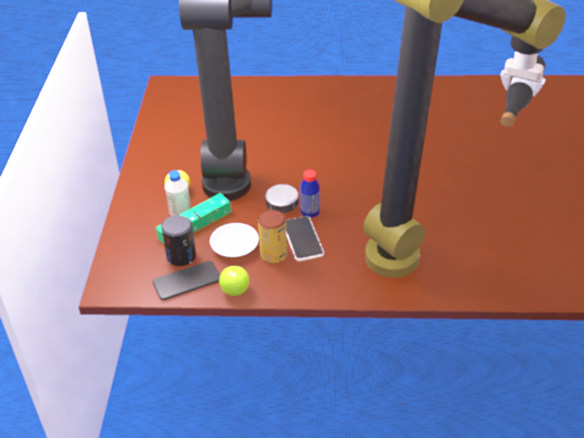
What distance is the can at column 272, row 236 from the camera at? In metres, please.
That's 2.01 m.
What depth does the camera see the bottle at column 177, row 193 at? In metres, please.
2.16 m or so.
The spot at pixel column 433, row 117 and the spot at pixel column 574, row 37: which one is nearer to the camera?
The spot at pixel column 433, row 117 is nearer.
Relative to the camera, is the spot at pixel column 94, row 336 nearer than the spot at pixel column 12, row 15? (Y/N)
Y
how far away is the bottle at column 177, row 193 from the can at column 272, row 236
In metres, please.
About 0.30 m, straight-line.
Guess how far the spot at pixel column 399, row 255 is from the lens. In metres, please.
Estimated at 1.97 m.
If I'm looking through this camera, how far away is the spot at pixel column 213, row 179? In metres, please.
It's 2.25 m away.
